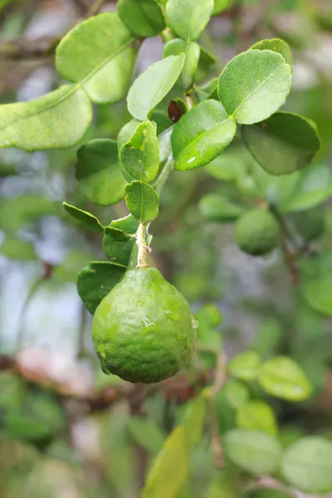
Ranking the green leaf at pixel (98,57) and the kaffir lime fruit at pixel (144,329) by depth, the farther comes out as the green leaf.
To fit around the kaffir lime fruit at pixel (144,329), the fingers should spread 5.5 centimeters.
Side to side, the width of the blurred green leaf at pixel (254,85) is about 3.4 centimeters.
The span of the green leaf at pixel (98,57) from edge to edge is 4.7 centimeters.
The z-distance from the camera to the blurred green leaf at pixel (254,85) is 42.8 centimeters.
